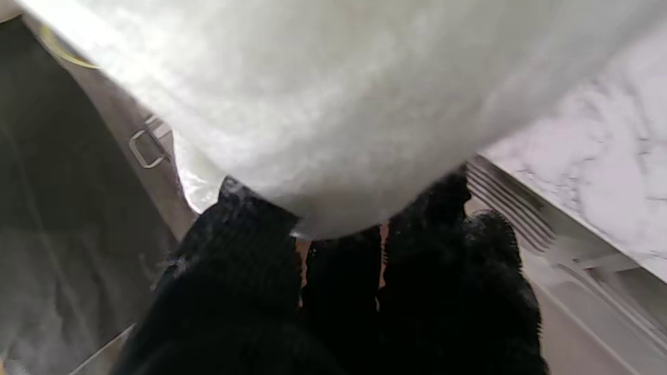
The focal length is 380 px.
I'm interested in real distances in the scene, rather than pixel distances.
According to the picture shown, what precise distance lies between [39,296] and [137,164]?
237 millimetres

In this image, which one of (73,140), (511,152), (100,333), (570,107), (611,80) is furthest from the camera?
(73,140)

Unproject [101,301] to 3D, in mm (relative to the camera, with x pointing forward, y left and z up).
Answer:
(511, 321, -157)

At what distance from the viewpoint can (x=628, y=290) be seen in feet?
1.256

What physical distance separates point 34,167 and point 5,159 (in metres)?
0.084

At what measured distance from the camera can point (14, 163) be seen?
66.0cm

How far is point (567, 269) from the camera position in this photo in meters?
0.400

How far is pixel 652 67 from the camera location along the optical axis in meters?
0.183

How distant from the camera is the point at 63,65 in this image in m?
0.719

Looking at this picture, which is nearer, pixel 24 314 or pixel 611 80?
pixel 611 80

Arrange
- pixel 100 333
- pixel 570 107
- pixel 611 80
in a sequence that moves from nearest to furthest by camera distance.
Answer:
pixel 611 80, pixel 570 107, pixel 100 333

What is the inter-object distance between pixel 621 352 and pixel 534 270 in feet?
0.332

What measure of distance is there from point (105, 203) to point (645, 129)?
63.9 cm

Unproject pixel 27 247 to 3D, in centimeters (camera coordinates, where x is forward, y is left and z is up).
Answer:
(58.0, 48.7, -9.6)

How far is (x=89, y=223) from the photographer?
1.857 feet

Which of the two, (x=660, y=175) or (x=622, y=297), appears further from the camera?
(x=622, y=297)

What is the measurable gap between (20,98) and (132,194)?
15.32 inches

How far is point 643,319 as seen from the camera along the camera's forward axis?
0.373 meters

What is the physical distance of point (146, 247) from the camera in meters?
0.524

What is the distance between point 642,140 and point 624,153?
0.022m

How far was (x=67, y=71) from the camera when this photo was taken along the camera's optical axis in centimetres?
71.3

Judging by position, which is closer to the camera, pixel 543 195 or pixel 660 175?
pixel 660 175

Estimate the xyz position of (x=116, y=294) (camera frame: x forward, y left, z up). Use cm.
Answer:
(50.8, 29.9, -14.7)
